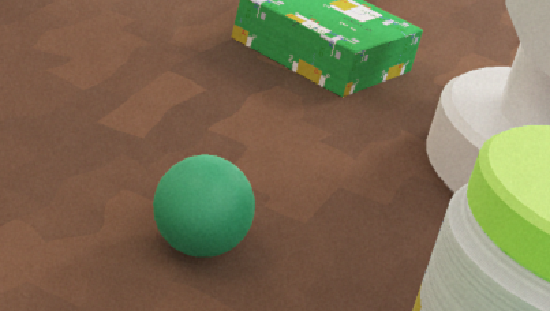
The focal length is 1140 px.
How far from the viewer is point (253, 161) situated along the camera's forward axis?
1.741 feet

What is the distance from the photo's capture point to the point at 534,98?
0.532 metres

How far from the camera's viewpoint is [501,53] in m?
0.730

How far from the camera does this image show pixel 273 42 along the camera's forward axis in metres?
0.633

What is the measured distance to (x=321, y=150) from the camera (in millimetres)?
556

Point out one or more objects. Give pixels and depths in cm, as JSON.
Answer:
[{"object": "box", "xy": [326, 34], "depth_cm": 61.3}]

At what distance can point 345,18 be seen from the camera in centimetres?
64.1

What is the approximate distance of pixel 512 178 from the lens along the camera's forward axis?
29.5cm
